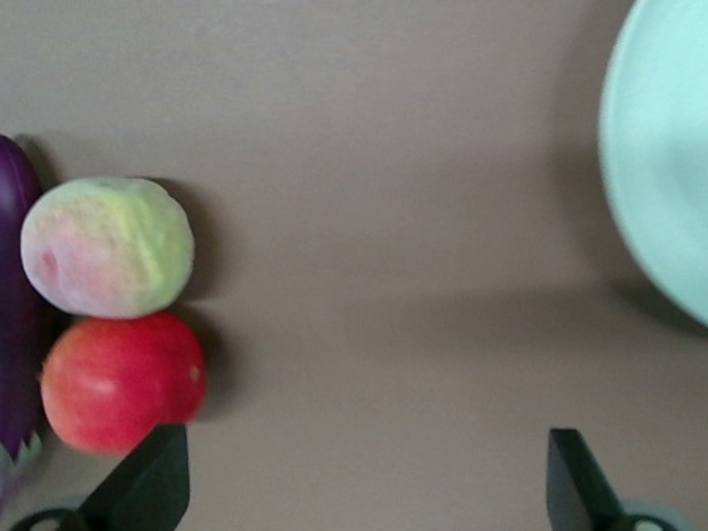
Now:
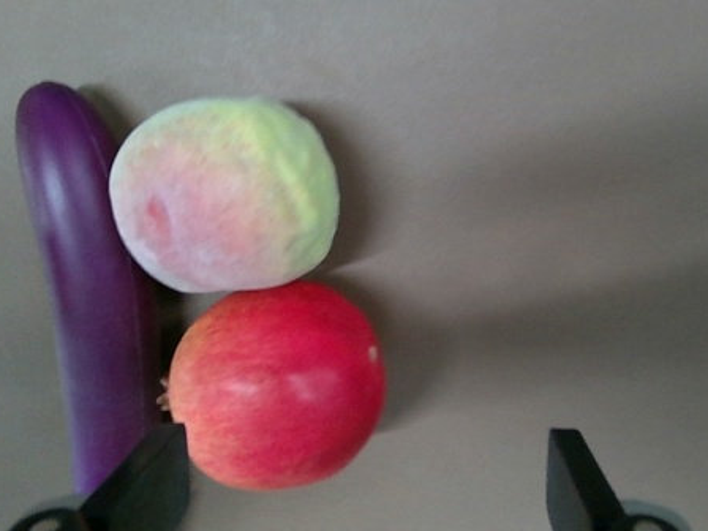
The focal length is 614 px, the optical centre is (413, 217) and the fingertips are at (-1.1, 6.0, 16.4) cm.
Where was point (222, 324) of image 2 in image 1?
[85, 341]
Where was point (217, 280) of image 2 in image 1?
[86, 310]
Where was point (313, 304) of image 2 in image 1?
[155, 333]
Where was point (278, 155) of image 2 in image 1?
[140, 237]
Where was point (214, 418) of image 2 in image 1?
[68, 402]
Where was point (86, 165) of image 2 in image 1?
[12, 204]
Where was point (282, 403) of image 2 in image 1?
[116, 399]
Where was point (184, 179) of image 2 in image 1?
[70, 244]
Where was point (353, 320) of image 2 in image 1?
[182, 347]
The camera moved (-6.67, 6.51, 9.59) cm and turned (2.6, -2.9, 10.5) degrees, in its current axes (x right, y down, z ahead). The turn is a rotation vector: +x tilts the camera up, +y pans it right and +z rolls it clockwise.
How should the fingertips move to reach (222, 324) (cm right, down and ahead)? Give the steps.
Match in image 1: (85, 341)
Lens distortion: small
Without the rotation = (85, 341) rotated by (-2.6, 2.9, -10.5) degrees = (150, 421)
Parallax in y = 421 − 324 = 97 px
Pixels from centre = 421 − 217 = 204 px
Depth = (focal length × move down − pixels from centre × move ahead) ÷ parallax = (614 × 6.51 − 204 × 9.59) ÷ 97 = (3997.14 − 1956.36) ÷ 97 = 2040.78 ÷ 97 = 21.0 cm
Right of the camera = (x − centre x) × depth ÷ focal length = (222 − 413) × 21.0 ÷ 614 = -6.5 cm
Down from the camera = (y − centre y) × depth ÷ focal length = (324 − 217) × 21.0 ÷ 614 = 3.7 cm
Offset = (right, down, depth) − fingertips = (-6.5, 3.7, 21.0) − (-1.1, 6.0, 16.4) = (-5.4, -2.3, 4.6) cm
If I closed now, would that point be between the fingertips? no
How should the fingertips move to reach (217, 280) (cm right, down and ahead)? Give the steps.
Match in image 1: (86, 310)
Lens distortion: small
Without the rotation = (86, 310) rotated by (-2.6, 2.9, -10.5) degrees = (146, 391)
Parallax in y = 391 − 280 = 111 px
Pixels from centre = 391 − 217 = 174 px
Depth = (focal length × move down − pixels from centre × move ahead) ÷ parallax = (614 × 6.51 − 174 × 9.59) ÷ 111 = (3997.14 − 1668.66) ÷ 111 = 2328.48 ÷ 111 = 21.0 cm
Right of the camera = (x − centre x) × depth ÷ focal length = (217 − 413) × 21.0 ÷ 614 = -6.7 cm
Down from the camera = (y − centre y) × depth ÷ focal length = (280 − 217) × 21.0 ÷ 614 = 2.2 cm
Offset = (right, down, depth) − fingertips = (-6.7, 2.2, 21.0) − (-1.1, 6.0, 16.4) = (-5.6, -3.8, 4.6) cm
If I closed now, would that point be between the fingertips? no
